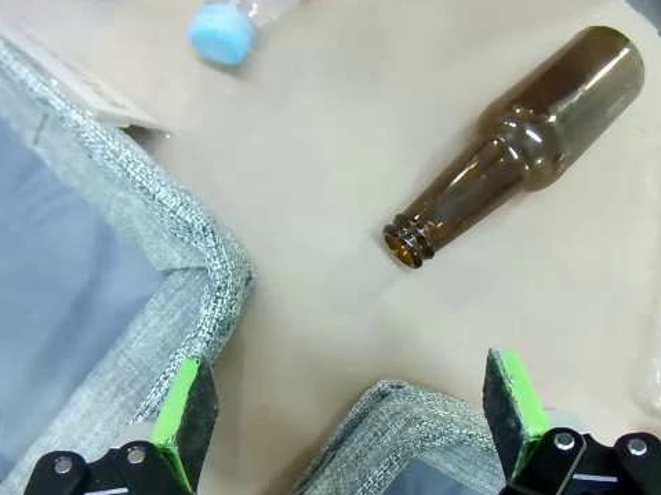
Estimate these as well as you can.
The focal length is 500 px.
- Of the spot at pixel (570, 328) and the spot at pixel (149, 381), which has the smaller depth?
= spot at pixel (149, 381)
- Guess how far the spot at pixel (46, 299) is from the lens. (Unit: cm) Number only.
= 22.7
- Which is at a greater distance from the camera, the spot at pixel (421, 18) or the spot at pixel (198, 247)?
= spot at pixel (421, 18)
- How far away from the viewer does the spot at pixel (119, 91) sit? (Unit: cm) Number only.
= 25.1
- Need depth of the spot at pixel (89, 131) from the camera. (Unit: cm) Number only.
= 15.7
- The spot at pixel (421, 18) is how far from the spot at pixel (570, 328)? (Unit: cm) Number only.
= 20.5
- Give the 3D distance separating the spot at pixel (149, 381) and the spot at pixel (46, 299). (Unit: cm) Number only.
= 7.3
